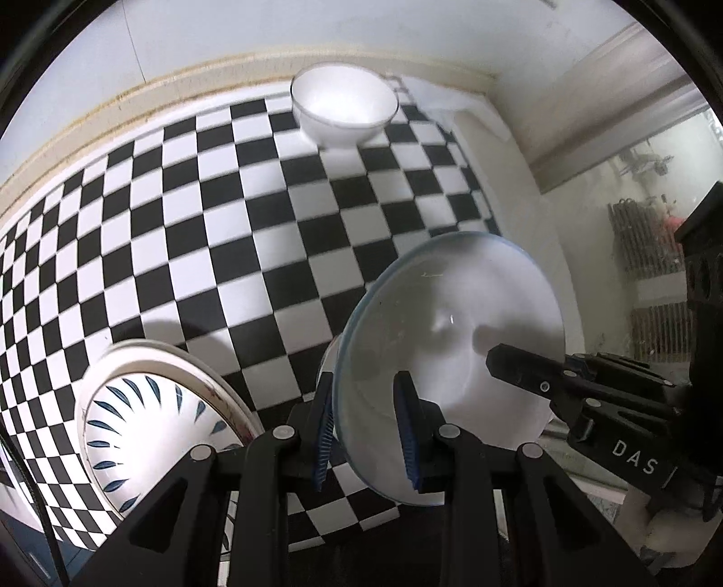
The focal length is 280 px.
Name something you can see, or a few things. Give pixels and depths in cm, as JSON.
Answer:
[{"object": "black-and-white checkered worktop", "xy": [225, 203], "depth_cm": 23.5}]

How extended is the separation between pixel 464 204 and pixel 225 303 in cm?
29.6

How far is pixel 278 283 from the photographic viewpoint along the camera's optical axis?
0.786 feet

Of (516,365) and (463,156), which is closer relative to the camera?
(516,365)

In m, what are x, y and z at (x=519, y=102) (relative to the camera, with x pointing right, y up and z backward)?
(0.286, 0.373, -0.341)

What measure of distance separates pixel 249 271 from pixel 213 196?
92mm

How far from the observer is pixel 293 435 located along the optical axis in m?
0.075

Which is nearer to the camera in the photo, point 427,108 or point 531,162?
point 427,108

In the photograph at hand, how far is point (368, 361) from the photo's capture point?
0.152 metres

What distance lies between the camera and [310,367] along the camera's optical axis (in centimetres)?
23.6

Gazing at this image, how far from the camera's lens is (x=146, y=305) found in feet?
0.652

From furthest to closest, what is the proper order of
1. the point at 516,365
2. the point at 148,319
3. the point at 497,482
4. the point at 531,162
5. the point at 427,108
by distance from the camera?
the point at 531,162
the point at 427,108
the point at 148,319
the point at 516,365
the point at 497,482

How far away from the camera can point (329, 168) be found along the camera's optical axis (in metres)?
0.273

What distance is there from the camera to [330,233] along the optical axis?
0.261m

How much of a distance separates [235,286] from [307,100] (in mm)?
216

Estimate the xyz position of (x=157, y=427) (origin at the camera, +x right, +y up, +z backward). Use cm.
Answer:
(-18.3, -10.7, -17.7)

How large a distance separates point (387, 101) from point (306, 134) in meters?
0.099

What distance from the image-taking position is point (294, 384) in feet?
0.753
